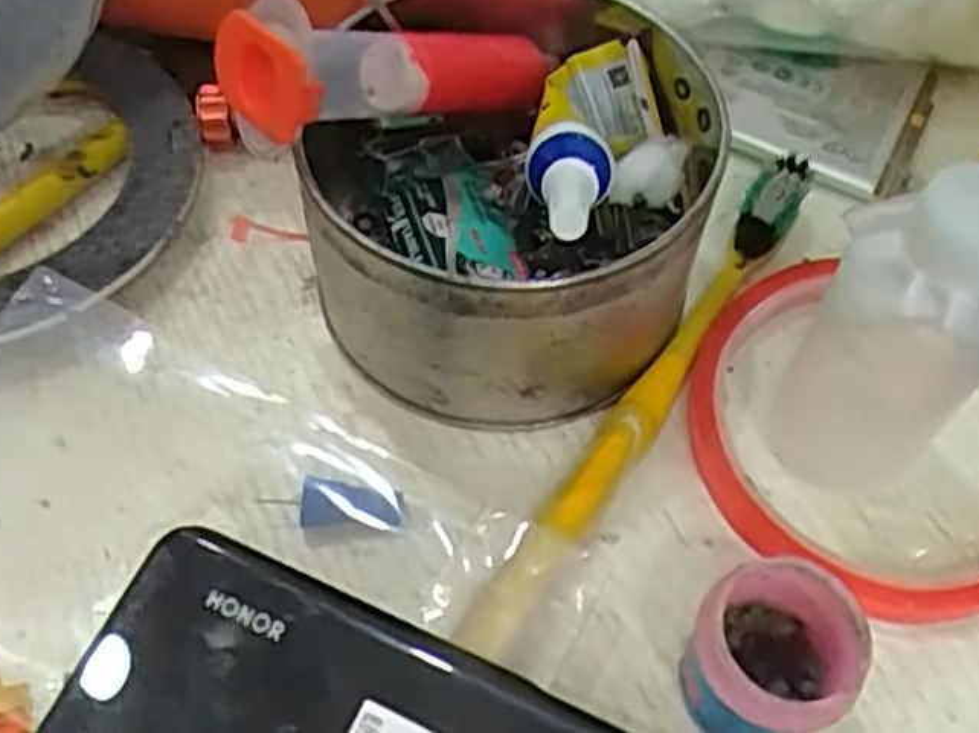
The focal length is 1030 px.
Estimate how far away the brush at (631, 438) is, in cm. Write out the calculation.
Opposite edges: (804, 159), (474, 651)
Real span across the view ≈ 14.1 cm
Apparent span = √((804 − 474)² + (651 − 159)²) = 592 px
Distance = focal length × real span ÷ apparent span = 1030 × 14.1 ÷ 592 = 24.5 cm
